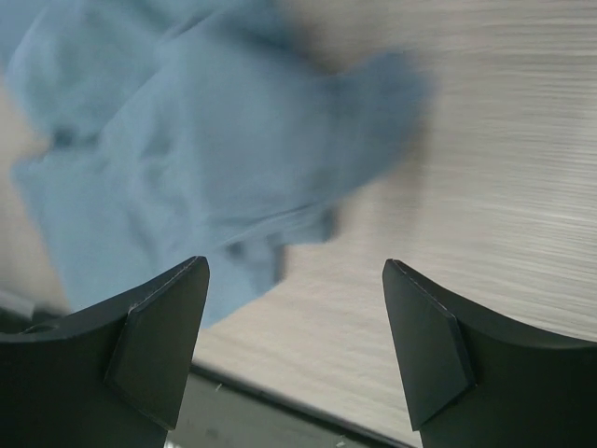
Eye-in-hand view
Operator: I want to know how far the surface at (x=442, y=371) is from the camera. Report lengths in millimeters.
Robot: 90 mm.
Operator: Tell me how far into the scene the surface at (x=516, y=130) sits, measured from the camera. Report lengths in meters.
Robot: 0.202 m.
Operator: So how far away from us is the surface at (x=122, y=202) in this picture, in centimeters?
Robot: 32.8 cm.
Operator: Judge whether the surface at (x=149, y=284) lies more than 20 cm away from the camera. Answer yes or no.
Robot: No.
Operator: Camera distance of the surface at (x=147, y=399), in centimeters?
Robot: 9.5 cm.
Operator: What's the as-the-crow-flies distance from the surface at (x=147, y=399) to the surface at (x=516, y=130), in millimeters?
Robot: 216 mm.
